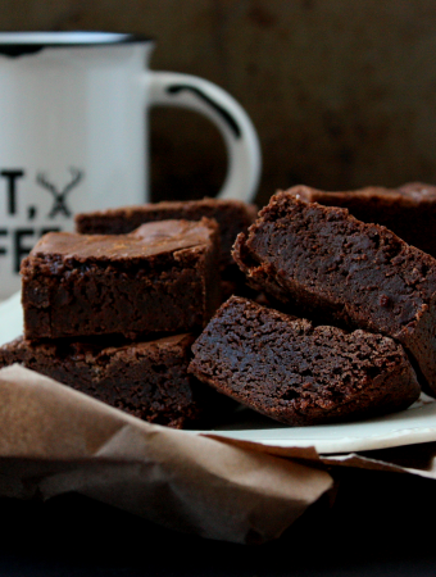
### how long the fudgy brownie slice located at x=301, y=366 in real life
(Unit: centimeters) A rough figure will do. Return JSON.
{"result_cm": 5}

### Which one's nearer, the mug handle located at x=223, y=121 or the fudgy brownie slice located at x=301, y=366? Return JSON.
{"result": "fudgy brownie slice"}

